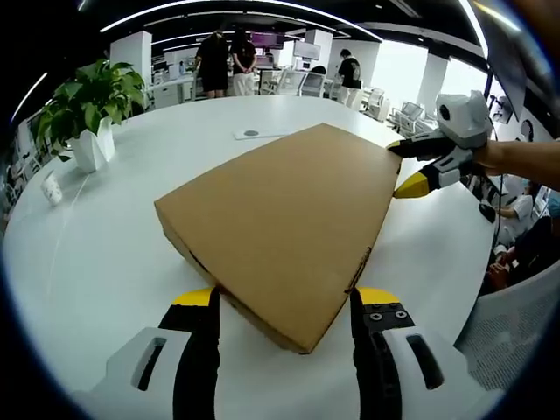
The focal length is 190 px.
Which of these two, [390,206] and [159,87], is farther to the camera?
[159,87]

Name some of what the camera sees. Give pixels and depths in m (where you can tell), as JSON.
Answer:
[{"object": "brown cardboard shoe box", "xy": [280, 224], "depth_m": 0.121}, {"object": "round white worktop", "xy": [105, 262]}]

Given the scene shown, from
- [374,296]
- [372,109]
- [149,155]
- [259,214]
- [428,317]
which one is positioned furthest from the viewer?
[372,109]

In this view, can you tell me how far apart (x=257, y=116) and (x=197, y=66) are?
2479mm

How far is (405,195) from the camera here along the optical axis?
0.189 metres

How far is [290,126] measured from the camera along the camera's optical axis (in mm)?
519

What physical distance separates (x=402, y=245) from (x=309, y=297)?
22.1cm

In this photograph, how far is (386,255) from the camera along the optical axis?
223 mm

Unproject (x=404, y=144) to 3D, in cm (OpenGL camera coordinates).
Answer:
(18.9, 10.2, -23.9)

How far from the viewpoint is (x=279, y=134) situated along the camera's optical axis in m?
0.463

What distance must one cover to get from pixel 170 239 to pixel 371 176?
20.9 cm

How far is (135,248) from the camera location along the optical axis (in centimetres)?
18.2

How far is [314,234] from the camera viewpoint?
118 mm

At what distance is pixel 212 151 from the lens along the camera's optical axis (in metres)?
0.369

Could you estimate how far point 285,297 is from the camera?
87 millimetres

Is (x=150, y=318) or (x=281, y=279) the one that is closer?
(x=281, y=279)

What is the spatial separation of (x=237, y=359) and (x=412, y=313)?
0.203m

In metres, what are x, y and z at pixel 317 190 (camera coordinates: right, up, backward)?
(0.025, 0.015, -0.150)
